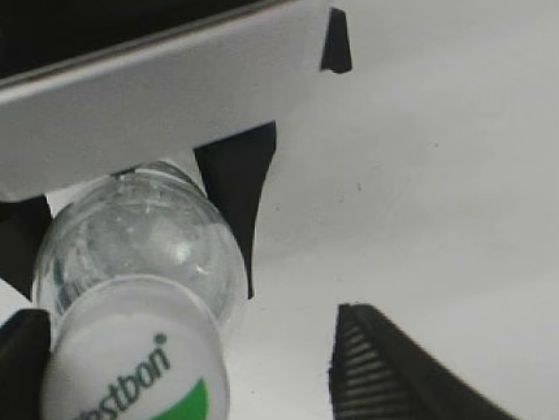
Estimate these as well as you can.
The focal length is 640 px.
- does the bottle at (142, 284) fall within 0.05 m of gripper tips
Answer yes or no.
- yes
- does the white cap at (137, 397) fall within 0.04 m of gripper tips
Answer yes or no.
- yes
